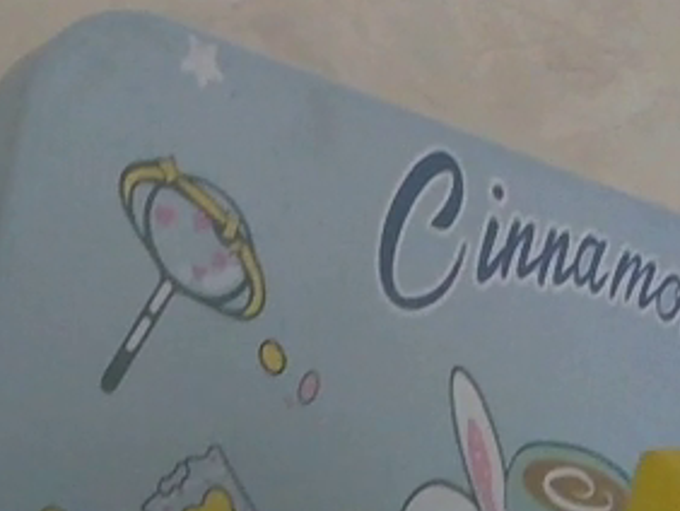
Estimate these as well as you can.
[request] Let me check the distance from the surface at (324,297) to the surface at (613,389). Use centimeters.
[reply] Around 5.7 centimeters
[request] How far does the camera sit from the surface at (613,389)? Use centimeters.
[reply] Around 15.1 centimeters
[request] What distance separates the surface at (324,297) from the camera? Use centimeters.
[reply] Around 11.8 centimeters
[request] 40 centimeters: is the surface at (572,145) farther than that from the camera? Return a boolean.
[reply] False
